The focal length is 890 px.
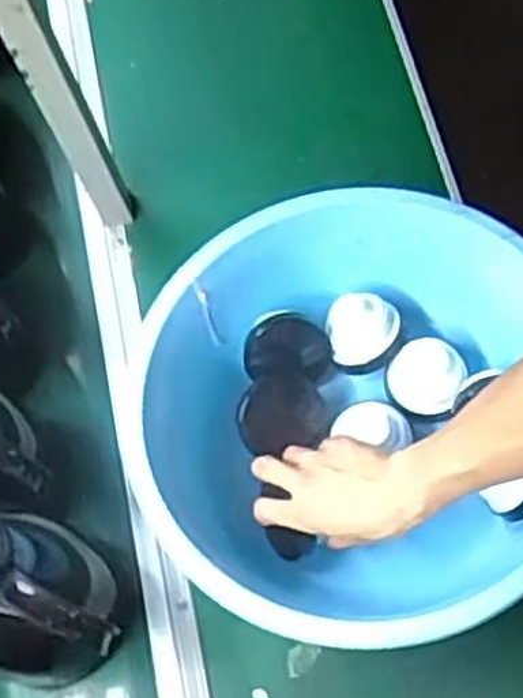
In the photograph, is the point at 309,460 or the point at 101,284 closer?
the point at 309,460

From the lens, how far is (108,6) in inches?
43.67

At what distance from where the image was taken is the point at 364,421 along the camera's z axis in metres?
0.80

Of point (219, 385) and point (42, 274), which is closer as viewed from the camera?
point (219, 385)

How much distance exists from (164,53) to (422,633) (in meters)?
0.77

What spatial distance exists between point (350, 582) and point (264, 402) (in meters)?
0.18

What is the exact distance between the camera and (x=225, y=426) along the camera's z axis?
2.612 ft

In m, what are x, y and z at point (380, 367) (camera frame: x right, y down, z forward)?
(0.107, 0.017, 0.798)

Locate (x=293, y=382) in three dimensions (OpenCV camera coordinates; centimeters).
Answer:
(3.0, 3.1, 81.2)

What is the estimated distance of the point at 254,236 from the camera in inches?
30.04

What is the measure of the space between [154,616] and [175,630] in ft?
0.15

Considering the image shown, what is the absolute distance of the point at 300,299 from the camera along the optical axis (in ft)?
2.71

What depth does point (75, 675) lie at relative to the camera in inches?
29.21

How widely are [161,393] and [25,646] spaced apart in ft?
0.74

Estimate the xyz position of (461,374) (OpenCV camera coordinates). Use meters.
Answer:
(0.183, 0.024, 0.808)

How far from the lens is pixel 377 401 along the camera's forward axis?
79.5cm

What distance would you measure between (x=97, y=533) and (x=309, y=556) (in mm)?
202

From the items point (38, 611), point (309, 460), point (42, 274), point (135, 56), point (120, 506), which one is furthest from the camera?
point (135, 56)

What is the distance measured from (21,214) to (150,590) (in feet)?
1.35

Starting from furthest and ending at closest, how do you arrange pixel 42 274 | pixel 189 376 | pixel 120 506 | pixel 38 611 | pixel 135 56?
pixel 135 56, pixel 42 274, pixel 120 506, pixel 189 376, pixel 38 611

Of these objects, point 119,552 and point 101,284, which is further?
point 101,284

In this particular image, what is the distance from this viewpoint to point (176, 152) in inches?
40.24

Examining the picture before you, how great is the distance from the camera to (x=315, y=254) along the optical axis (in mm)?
797
